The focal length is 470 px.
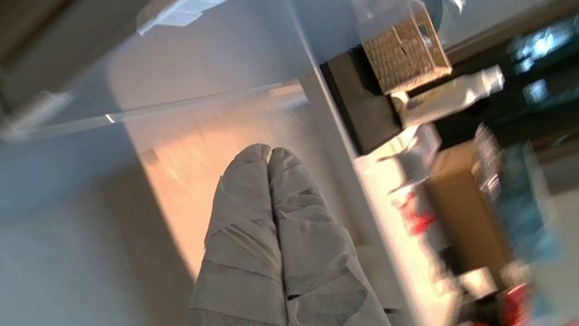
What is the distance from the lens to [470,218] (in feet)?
4.317

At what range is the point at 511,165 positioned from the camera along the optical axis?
51.52 inches

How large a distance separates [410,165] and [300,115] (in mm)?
373

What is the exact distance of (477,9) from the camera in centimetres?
268.6

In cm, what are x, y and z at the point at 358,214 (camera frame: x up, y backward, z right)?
(-10.7, -101.8, 13.6)

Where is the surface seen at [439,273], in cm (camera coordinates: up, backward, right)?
(-26.2, -117.2, 34.7)

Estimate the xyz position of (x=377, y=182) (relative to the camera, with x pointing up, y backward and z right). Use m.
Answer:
(-0.041, -1.081, 0.185)

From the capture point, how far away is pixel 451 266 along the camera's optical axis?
1.272 metres

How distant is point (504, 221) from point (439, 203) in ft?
0.527

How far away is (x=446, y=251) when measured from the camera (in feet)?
4.192

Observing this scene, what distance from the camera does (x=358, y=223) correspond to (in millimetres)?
1037

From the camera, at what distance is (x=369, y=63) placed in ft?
4.069

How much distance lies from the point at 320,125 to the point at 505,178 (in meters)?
0.563

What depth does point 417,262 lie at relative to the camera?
107.6 centimetres

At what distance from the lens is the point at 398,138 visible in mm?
1250

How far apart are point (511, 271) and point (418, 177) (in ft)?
1.163
